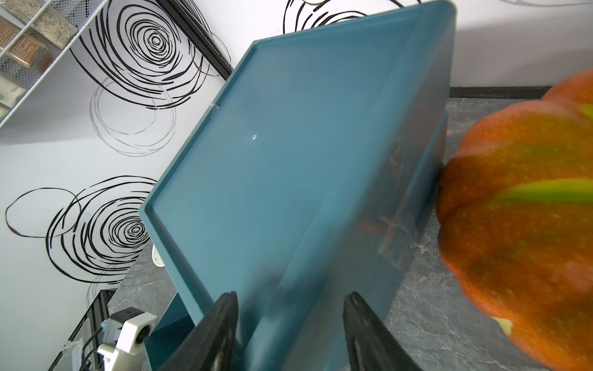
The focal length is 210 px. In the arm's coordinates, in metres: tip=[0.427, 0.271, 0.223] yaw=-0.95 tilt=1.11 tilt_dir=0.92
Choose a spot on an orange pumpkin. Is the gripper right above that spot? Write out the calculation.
Orange pumpkin: pixel (515, 202)
Going straight down, the gripper lands at: (291, 302)
Offset right in the image ≈ 0.121 m
Offset up in the image ≈ 0.057 m
Image right, in the arm's axes = (cos(yaw), sin(yaw)) = (cos(-0.95), sin(-0.95)) = (0.582, -0.813)
Image up, in the arm's axes = (-sin(yaw), cos(yaw)) = (0.813, 0.582)
Move = offset right × image right + offset up × image up = 0.121 × (0.582, -0.813) + 0.057 × (0.813, 0.582) = (0.117, -0.065) m
Goal = tip + move = (0.427, 0.271) + (0.117, -0.065) = (0.544, 0.206) m
Distance to move = √(0.117² + (-0.065)²) = 0.134 m
Lined up (within 0.02 m)? 0.134 ≥ 0.02, so no
